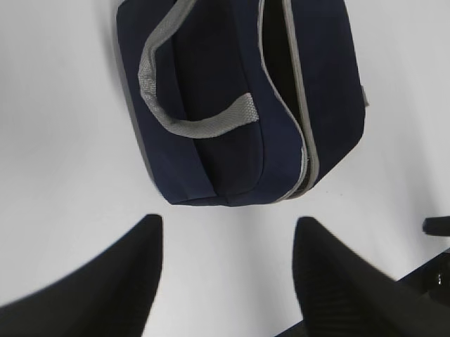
the grey strap handle @ 184,121 left-right relation to gripper: left
TCP advance needed to reach the grey strap handle @ 184,121: 0.182 metres
